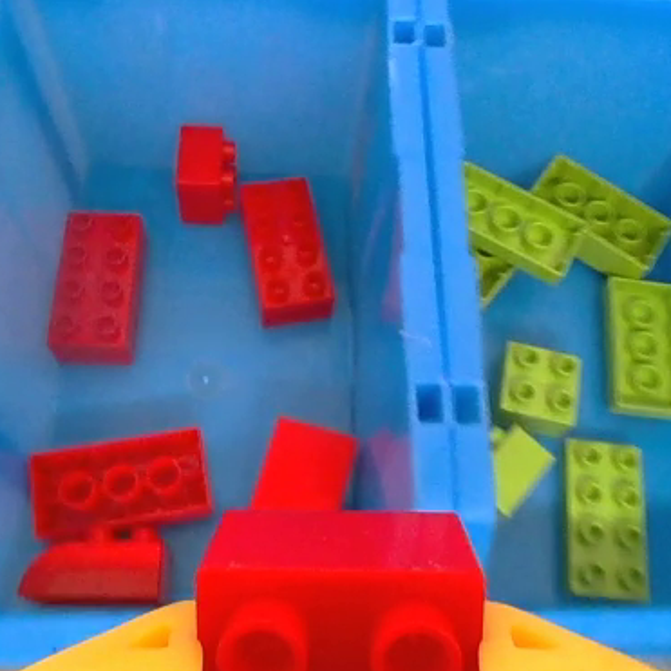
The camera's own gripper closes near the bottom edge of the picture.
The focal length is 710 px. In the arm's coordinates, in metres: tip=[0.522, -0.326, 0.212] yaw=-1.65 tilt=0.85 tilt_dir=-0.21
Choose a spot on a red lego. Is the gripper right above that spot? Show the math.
Red lego: pixel (339, 661)
Spot straight below the gripper: (338, 644)
Offset right in the picture ≈ -0.003 m
Offset up in the picture ≈ -0.002 m
Picture right, in the arm's axes = (cos(yaw), sin(yaw)) = (cos(-1.65), sin(-1.65)) = (-0.079, -0.997)
Picture up, in the arm's axes = (-sin(yaw), cos(yaw)) = (0.997, -0.079)
Move = offset right × picture right + offset up × picture up = -0.003 × (-0.079, -0.997) + (-0.002) × (0.997, -0.079) = (-0.002, 0.003) m
Target = tip + move = (0.522, -0.326) + (-0.002, 0.003) = (0.520, -0.323) m
Length of the move = √((-0.002)² + 0.003²) = 0.004 m
Lined up (within 0.02 m)? 0.004 < 0.02, so yes
